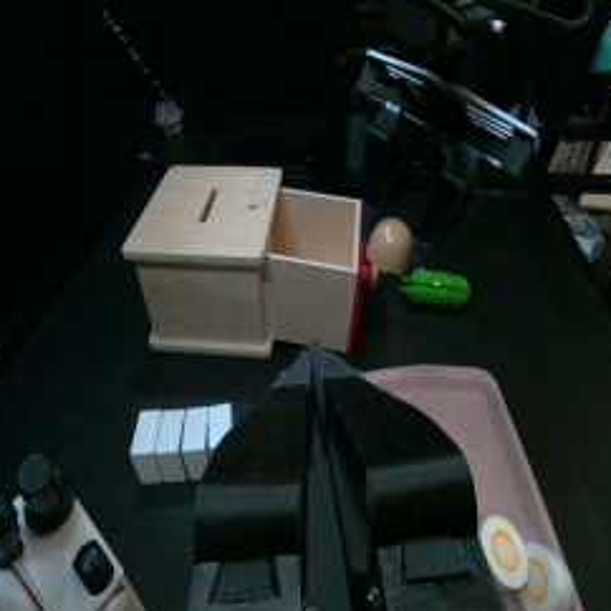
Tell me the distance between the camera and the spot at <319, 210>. 52.3 centimeters
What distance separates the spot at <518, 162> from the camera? 22.2 centimeters
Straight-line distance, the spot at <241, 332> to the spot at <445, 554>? 44.1 centimeters
